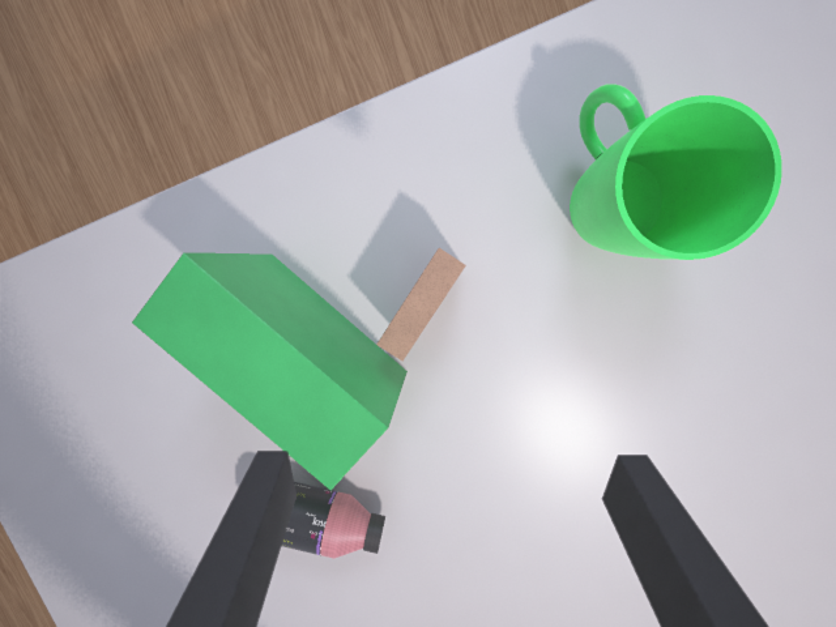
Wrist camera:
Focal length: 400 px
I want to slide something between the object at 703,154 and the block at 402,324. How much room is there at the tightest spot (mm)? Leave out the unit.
89

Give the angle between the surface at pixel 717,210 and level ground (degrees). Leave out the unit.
88

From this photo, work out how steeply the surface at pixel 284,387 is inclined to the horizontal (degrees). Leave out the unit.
0

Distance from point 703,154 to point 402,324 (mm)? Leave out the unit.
226

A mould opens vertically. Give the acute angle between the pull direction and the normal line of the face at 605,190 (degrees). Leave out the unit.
89

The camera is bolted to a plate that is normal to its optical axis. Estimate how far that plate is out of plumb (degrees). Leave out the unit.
81

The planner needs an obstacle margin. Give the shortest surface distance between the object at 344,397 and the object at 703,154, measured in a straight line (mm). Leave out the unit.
179

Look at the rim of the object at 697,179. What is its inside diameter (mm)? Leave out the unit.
80

